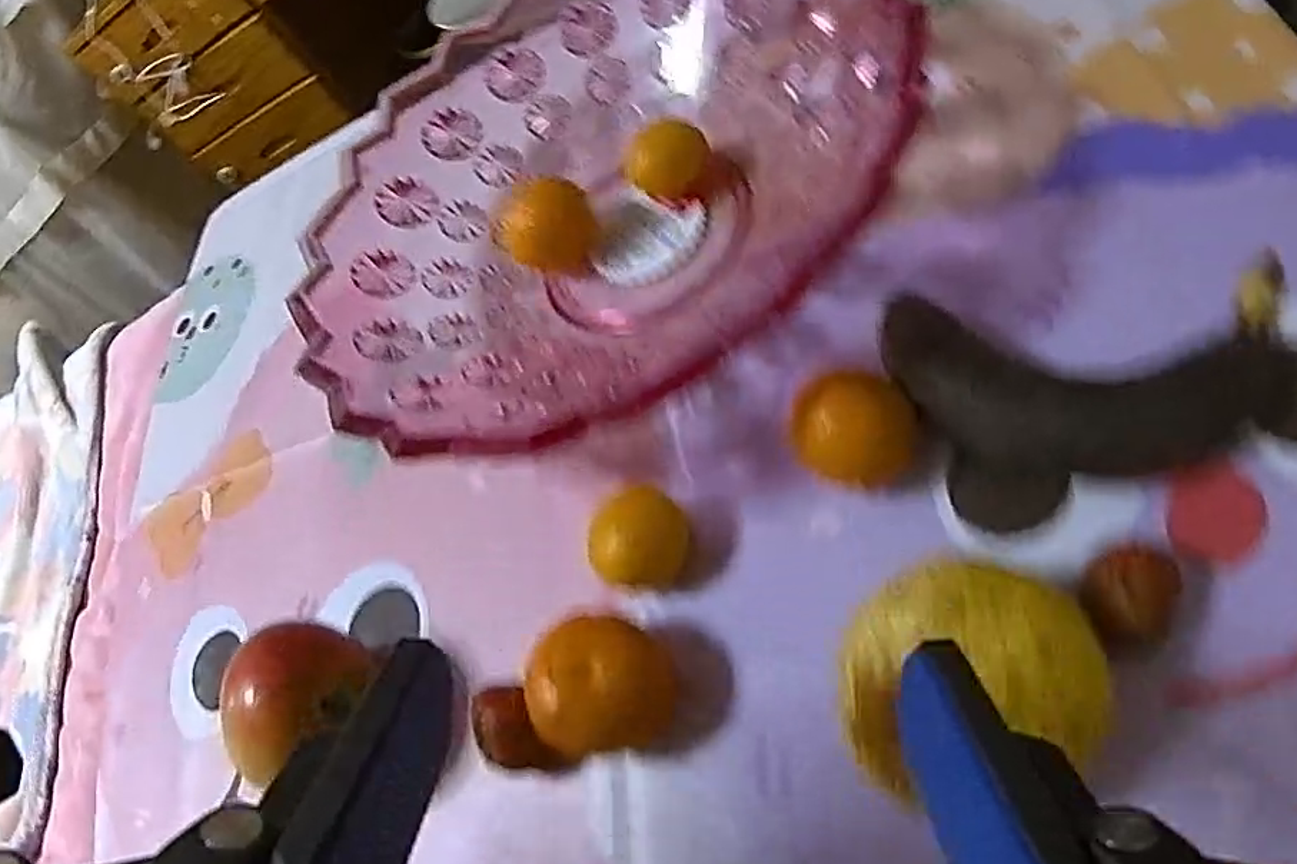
If the robot kept only the right half of the image, would the blackened banana seen at <1088, 401> still be visible? Return JSON.
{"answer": "yes"}
After exchanging the two side halves of this picture, would the left half contain the orange seen at <855, 425>? Return JSON.
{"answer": "yes"}
If something struck the blackened banana seen at <1088, 401> on its left as seen in the photo, would the blackened banana seen at <1088, 401> move toward the edge or the middle of the frame? Return JSON.
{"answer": "the edge"}
Cutting a strip off one side of this photo to lose the small reddish fruit seen at <505, 723> but keep the orange seen at <855, 425>, which side should I cut, right or left? Return JSON.
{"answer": "left"}
